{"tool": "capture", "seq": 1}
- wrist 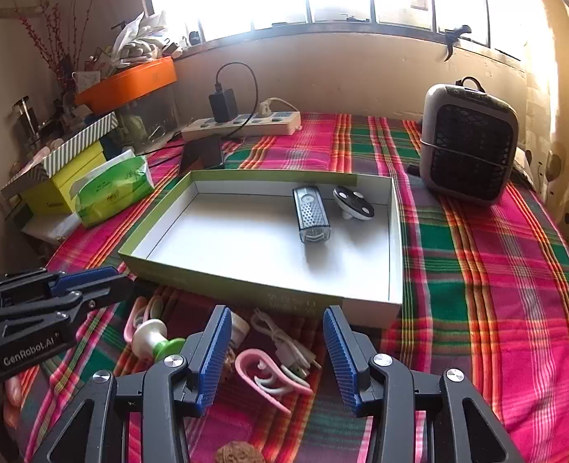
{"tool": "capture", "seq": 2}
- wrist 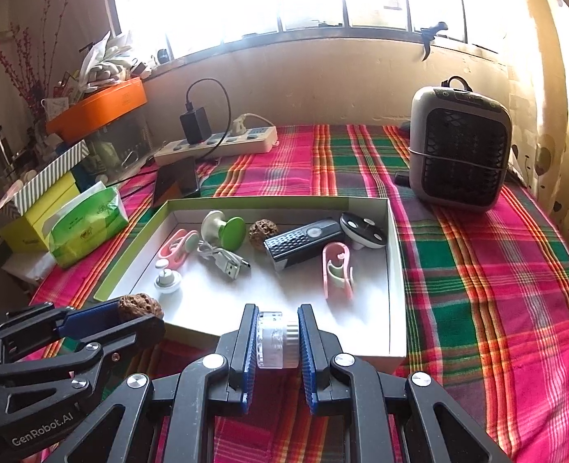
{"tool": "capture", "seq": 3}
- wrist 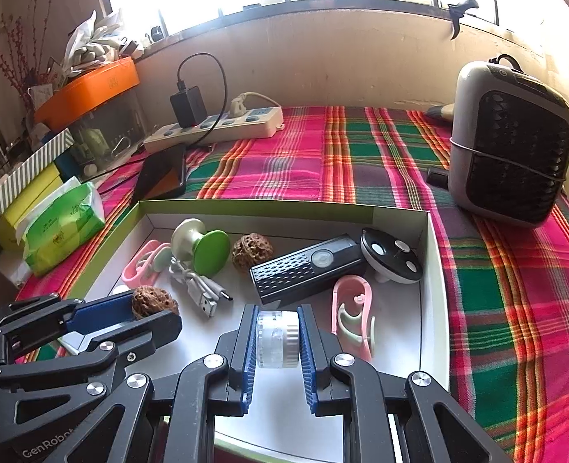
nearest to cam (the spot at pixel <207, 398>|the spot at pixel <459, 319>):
the spot at pixel <207, 398>
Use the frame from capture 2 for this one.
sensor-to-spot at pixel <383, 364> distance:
12.0 cm
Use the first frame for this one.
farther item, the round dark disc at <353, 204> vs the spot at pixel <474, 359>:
the round dark disc at <353, 204>
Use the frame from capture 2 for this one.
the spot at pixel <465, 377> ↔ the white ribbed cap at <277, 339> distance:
13.8 cm
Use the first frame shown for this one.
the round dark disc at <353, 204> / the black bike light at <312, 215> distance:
4.3 cm
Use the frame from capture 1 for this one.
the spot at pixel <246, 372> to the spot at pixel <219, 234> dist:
14.9 cm
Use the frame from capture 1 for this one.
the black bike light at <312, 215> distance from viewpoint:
22.4 cm
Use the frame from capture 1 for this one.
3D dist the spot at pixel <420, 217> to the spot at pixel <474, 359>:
15.6 cm
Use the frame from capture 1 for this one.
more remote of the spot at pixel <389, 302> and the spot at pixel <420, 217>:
the spot at pixel <420, 217>
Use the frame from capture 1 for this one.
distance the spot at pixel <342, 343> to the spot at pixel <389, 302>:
6.6 cm
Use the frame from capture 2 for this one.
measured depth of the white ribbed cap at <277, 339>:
10.3 cm
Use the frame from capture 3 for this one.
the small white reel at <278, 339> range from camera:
10.3 cm
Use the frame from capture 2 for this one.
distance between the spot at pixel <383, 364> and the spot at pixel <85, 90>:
64.4 cm
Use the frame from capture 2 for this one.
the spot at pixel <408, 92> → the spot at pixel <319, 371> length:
57.4 cm
